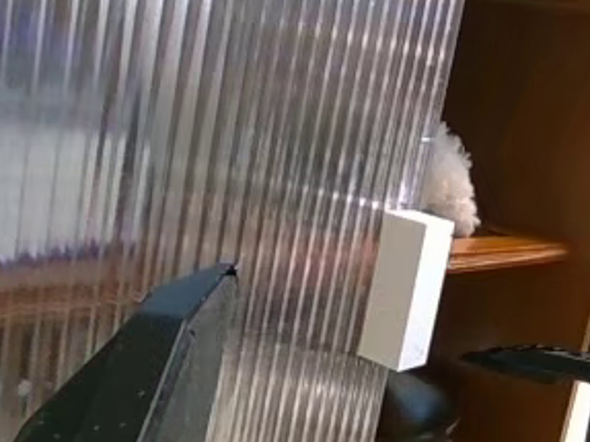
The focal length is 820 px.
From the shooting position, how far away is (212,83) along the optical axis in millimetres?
234

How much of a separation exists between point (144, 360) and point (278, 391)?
0.205 meters

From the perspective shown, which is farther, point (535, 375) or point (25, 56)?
point (535, 375)

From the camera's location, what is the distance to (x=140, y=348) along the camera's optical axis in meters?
0.086

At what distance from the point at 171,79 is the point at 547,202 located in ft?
1.043

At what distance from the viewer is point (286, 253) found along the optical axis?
270 millimetres

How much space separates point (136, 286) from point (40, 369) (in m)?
0.033

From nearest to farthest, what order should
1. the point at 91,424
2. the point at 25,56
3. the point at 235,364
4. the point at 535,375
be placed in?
the point at 91,424
the point at 25,56
the point at 235,364
the point at 535,375

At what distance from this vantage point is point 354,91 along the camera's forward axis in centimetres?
27.6

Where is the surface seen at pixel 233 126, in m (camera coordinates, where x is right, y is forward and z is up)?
(-0.017, 0.243, 0.027)

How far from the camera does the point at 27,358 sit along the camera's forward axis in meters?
0.214

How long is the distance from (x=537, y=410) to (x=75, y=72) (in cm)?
38.6

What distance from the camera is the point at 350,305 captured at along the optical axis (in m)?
0.300

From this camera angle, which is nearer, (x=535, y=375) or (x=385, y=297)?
(x=385, y=297)

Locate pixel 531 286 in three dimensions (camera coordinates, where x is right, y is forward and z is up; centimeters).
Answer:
(14.7, 49.0, -4.1)

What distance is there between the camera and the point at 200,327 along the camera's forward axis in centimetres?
9.3

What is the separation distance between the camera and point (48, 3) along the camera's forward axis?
0.196 metres

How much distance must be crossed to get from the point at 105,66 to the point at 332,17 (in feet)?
0.265

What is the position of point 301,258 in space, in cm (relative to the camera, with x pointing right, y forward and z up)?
(0.3, 27.5, -1.3)

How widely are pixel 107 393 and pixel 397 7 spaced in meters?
0.227

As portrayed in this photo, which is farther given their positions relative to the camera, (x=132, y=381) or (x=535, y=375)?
(x=535, y=375)

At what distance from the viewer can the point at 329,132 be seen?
0.891 feet

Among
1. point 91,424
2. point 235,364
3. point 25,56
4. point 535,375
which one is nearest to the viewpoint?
point 91,424
